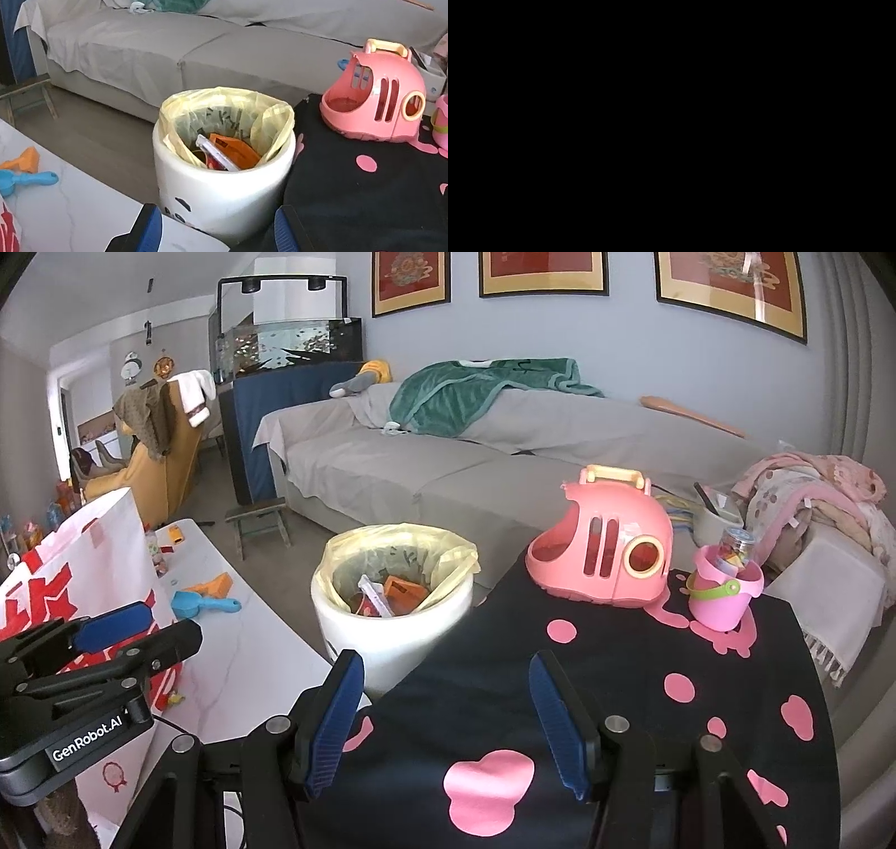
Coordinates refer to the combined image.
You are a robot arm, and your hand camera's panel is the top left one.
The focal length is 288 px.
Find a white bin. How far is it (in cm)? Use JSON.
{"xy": [225, 187], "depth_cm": 38.4}
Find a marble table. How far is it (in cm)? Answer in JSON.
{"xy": [66, 196], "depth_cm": 48.1}
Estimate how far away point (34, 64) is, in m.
1.632
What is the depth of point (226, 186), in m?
0.383
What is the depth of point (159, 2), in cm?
160.2
